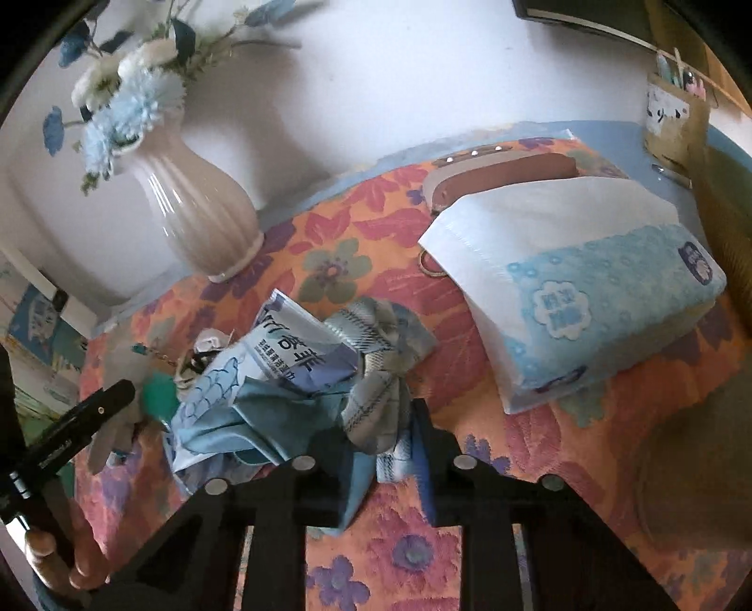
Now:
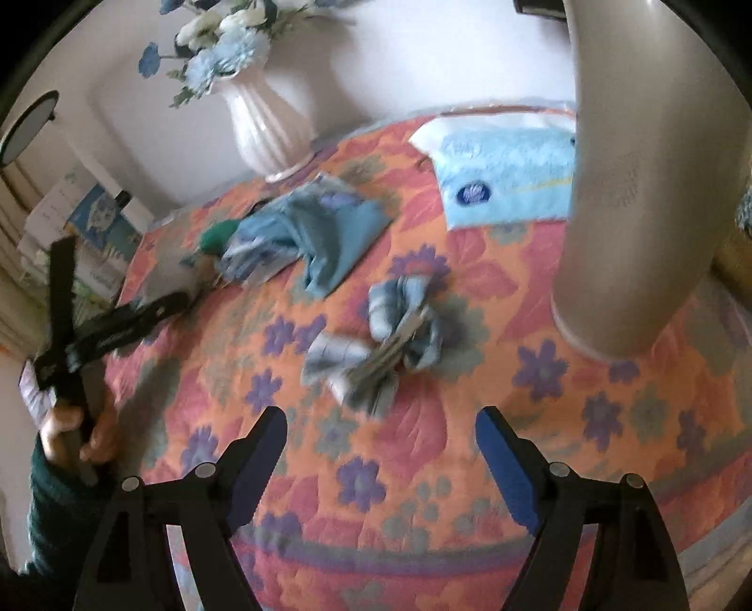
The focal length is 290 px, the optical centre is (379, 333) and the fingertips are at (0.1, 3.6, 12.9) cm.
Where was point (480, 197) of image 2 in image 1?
[570, 379]
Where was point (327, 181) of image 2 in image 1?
[290, 312]
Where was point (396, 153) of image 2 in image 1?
[379, 236]
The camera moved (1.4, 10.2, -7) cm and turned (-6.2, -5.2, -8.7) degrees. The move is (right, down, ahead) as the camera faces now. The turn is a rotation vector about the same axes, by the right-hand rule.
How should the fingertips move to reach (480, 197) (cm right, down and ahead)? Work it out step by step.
In image 1: (570, 379)
Lens distortion: too large to triangulate
Depth ≈ 15.5 cm
Right of the camera ≈ 6.1 cm
Down from the camera ≈ -8.3 cm
From the fingertips = (right, down, depth) - fingertips = (6.1, -8.3, 15.5) - (0.1, 3.6, 12.9) = (6.0, -11.9, 2.6) cm
Is that point where the fingertips would close? no
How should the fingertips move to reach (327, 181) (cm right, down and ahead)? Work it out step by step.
In image 1: (290, 312)
Lens distortion: too large to triangulate
Depth ≈ 22.6 cm
Right of the camera ≈ -4.5 cm
Down from the camera ≈ -13.2 cm
From the fingertips = (right, down, depth) - fingertips = (-4.5, -13.2, 22.6) - (0.1, 3.6, 12.9) = (-4.6, -16.8, 9.7) cm
Is that point where the fingertips would close? no
